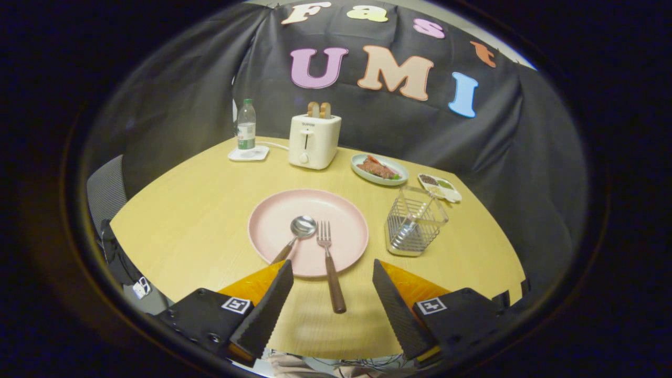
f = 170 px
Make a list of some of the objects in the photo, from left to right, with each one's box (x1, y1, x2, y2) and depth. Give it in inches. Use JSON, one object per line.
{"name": "white square coaster", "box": [228, 145, 269, 161], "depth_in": 21.4}
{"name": "plastic bottle", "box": [237, 99, 256, 150], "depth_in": 16.6}
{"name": "pink plate", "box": [248, 189, 369, 277], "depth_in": 10.8}
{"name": "white toaster", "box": [289, 114, 341, 170], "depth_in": 17.3}
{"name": "oval plate", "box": [351, 153, 409, 186], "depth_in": 23.2}
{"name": "metal wire basket", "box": [384, 186, 448, 256], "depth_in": 12.9}

